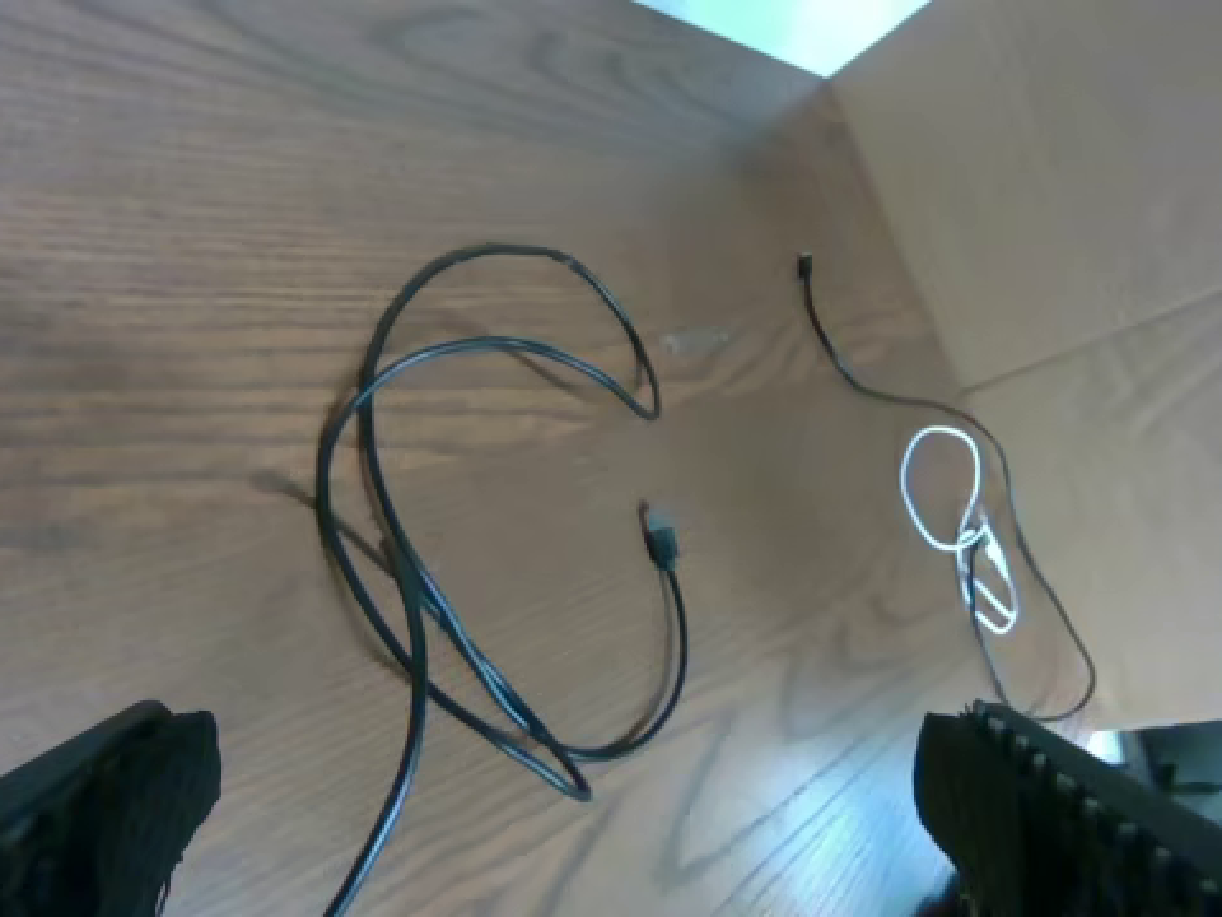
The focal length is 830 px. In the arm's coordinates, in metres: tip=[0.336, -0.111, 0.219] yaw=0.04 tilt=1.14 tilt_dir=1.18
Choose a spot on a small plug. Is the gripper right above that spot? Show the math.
Small plug: pixel (655, 523)
Going straight down, the gripper lands at: (54, 849)
Gap right in the picture: about 0.263 m
Gap up in the picture: about 0.188 m
Picture right, in the arm's axes = (cos(yaw), sin(yaw)) = (cos(0.04), sin(0.04)) = (0.999, 0.040)
Picture up, in the arm's axes = (-sin(yaw), cos(yaw)) = (-0.040, 0.999)
Move = gap right * picture right + gap up * picture up = 0.263 * (0.999, 0.040) + 0.188 * (-0.040, 0.999) = (0.255, 0.198) m
New position = tip + move = (0.336, -0.111) + (0.255, 0.198) = (0.591, 0.087) m
Length of the move = sqrt(0.255^2 + 0.198^2) = 0.323 m
Lined up (within 0.02 m)? 0.323 >= 0.02, so no
